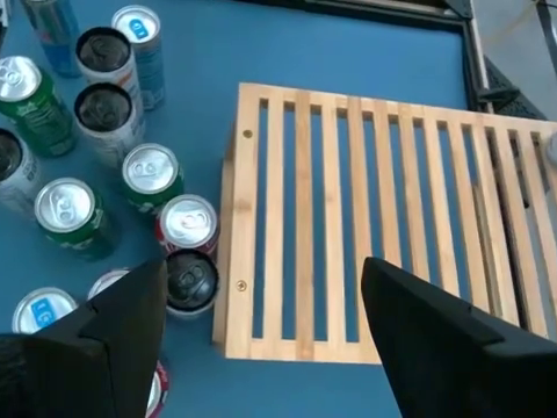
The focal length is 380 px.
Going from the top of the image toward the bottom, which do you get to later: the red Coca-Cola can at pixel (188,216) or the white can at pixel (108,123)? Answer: the red Coca-Cola can
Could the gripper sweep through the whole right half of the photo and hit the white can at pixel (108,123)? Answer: no
